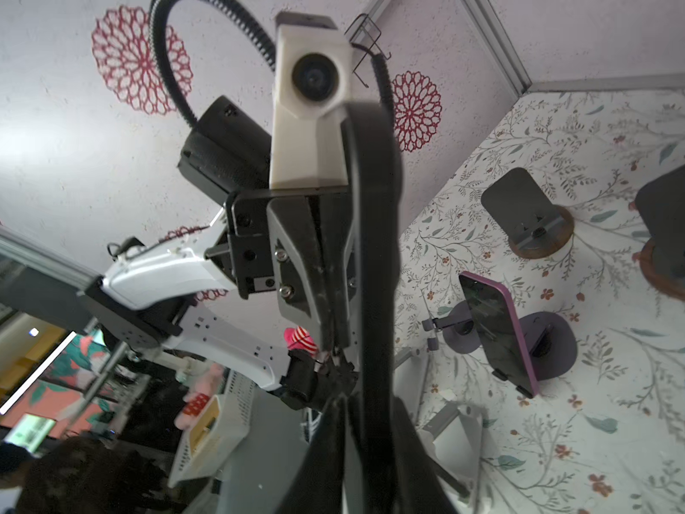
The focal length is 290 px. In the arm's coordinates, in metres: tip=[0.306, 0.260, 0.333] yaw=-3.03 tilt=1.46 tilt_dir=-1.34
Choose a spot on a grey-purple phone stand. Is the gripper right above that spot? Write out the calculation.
Grey-purple phone stand: at (546, 329)
Spot straight below the gripper: below the image
Error right in the image ~ 0.030 m
Error up in the image ~ 0.187 m
Image right, in the arm's axes = (cos(yaw), sin(yaw)) = (cos(-3.03), sin(-3.03)) = (-0.994, -0.111)
Image up, in the arm's axes = (-sin(yaw), cos(yaw)) = (0.111, -0.994)
Move = error right * image right + error up * image up = 0.030 * (-0.994, -0.111) + 0.187 * (0.111, -0.994) = (-0.009, -0.189) m
Target = tip + move = (0.306, 0.260) + (-0.009, -0.189) = (0.297, 0.071) m
Length of the move = sqrt((-0.009)**2 + (-0.189)**2) = 0.189 m
Lined up (within 0.02 m)? 0.189 >= 0.02, so no
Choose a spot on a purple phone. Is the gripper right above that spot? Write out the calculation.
Purple phone: at (489, 298)
Spot straight below the gripper: below the image
Error right in the image ~ 0.009 m
Error up in the image ~ 0.171 m
Image right, in the arm's axes = (cos(yaw), sin(yaw)) = (cos(-3.03), sin(-3.03)) = (-0.994, -0.111)
Image up, in the arm's axes = (-sin(yaw), cos(yaw)) = (0.111, -0.994)
Move = error right * image right + error up * image up = 0.009 * (-0.994, -0.111) + 0.171 * (0.111, -0.994) = (0.010, -0.171) m
Target = tip + move = (0.306, 0.260) + (0.010, -0.171) = (0.316, 0.089) m
Length of the move = sqrt(0.010**2 + (-0.171)**2) = 0.171 m
Lined up (within 0.02 m)? 0.171 >= 0.02, so no
